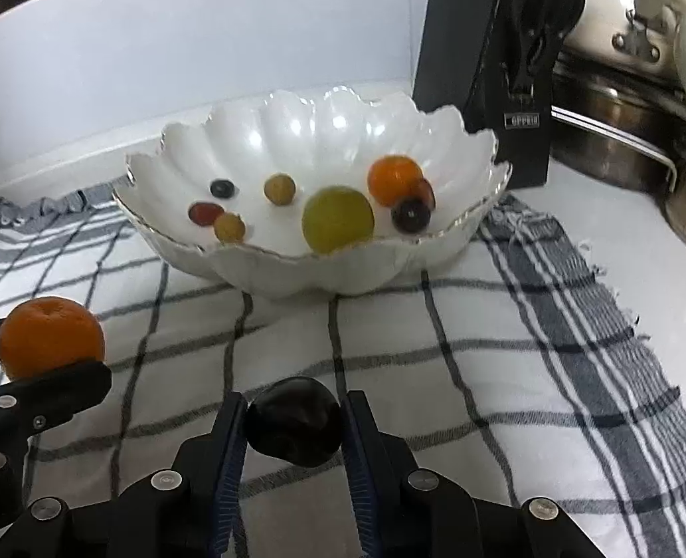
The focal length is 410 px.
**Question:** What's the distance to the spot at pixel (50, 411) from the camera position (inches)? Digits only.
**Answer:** 3.9

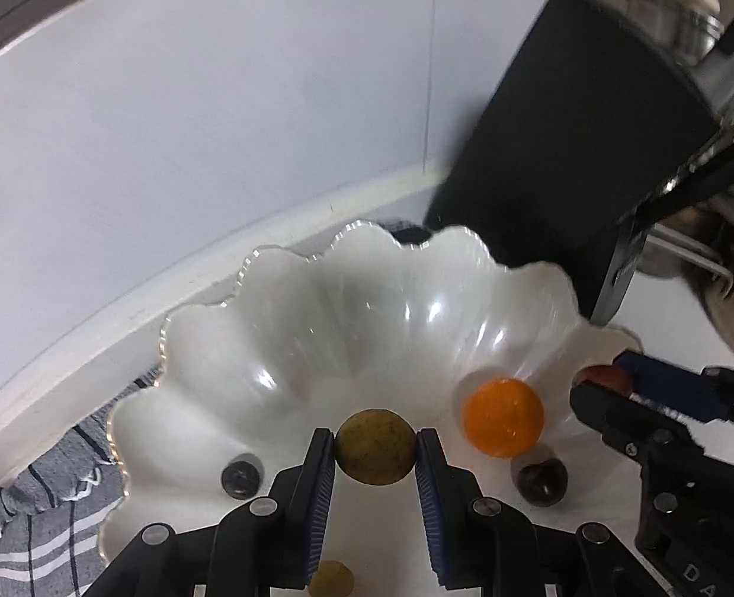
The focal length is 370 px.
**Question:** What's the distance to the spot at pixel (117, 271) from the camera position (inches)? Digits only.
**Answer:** 7.7

